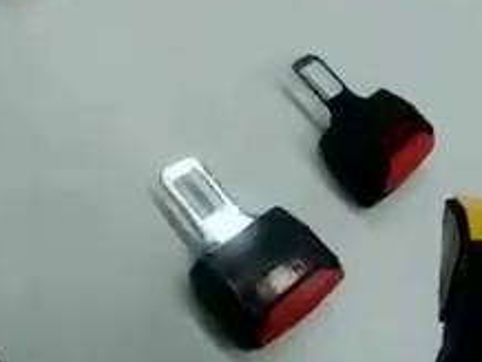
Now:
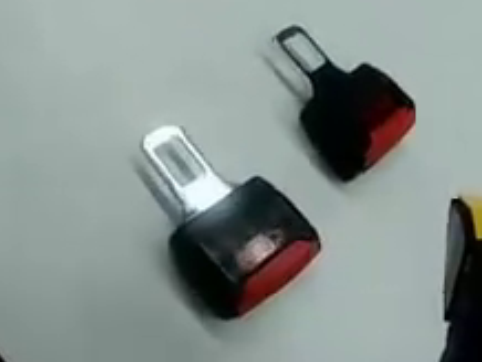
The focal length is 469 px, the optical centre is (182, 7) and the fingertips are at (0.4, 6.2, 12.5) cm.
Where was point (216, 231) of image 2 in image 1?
[237, 262]
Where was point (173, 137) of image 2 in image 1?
[192, 170]
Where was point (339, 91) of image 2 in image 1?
[357, 118]
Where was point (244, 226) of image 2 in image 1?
[265, 257]
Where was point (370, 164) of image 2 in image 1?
[390, 190]
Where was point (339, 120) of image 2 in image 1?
[357, 147]
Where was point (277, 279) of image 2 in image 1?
[300, 309]
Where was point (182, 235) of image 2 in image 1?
[203, 267]
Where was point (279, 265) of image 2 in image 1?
[302, 295]
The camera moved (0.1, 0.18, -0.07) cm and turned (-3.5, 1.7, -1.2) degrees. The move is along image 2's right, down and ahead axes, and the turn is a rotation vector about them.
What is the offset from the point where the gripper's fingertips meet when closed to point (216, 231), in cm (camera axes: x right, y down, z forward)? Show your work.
Match in image 1: (237, 262)
Lens distortion: too large to triangulate
Depth ≈ 17.0 cm
Right of the camera ≈ 1.3 cm
Down from the camera ≈ 8.8 cm
Offset = (right, down, depth) - fingertips = (1.3, 8.8, 17.0) - (0.4, 6.2, 12.5) = (0.9, 2.6, 4.5) cm
Between the fingers? no
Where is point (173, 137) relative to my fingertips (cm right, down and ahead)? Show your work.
Match in image 1: (192, 170)
Lens distortion: small
Corrected for the turn = (192, 170) rotated by (3.5, -1.7, 1.2) degrees = (175, 139)
Shift in x = 175 - 173 = 2 px, too small to triangulate
Depth ≈ 21.9 cm
Right of the camera ≈ -0.4 cm
Down from the camera ≈ 6.3 cm
Offset = (right, down, depth) - fingertips = (-0.4, 6.3, 21.9) - (0.4, 6.2, 12.5) = (-0.8, 0.1, 9.4) cm
Between the fingers? no
